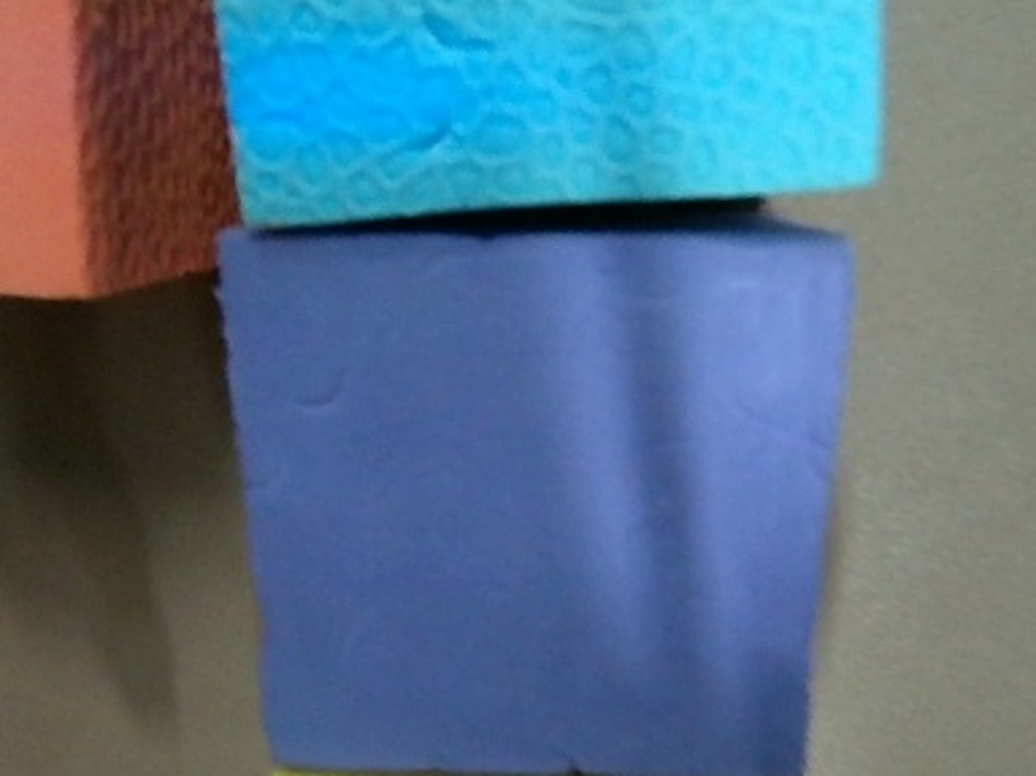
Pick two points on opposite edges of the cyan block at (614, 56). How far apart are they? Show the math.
Actual size ≈ 5.7 cm
Opposite edges: (223, 56), (883, 56)
Size in pixels = 883 - 223 = 660 px
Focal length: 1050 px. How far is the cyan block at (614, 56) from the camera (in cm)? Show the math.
Depth = focal length × actual size / size in pixels = 1050 × 5.7 / 660 = 9.1 cm
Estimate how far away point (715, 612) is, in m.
0.11
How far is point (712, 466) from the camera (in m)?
0.10
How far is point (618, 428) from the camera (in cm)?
10.4
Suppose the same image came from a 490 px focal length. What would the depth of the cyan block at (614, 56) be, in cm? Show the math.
Depth = focal length × actual size / size in pixels = 490 × 5.7 / 660 = 4.2 cm
